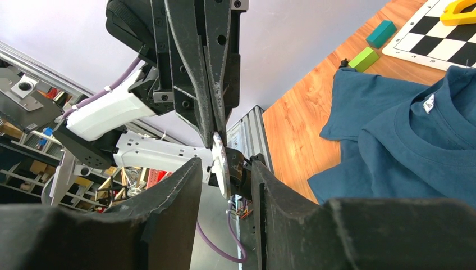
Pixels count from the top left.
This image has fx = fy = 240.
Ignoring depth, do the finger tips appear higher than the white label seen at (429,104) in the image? No.
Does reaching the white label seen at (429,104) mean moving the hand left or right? Right.
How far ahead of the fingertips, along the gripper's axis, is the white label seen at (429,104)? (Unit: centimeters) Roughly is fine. Roughly 14 centimeters.
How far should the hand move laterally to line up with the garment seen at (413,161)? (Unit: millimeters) Right by 225 millimeters.
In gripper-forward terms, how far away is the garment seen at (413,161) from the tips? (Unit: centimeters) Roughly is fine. Roughly 8 centimeters.
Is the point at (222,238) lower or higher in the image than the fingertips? Lower.
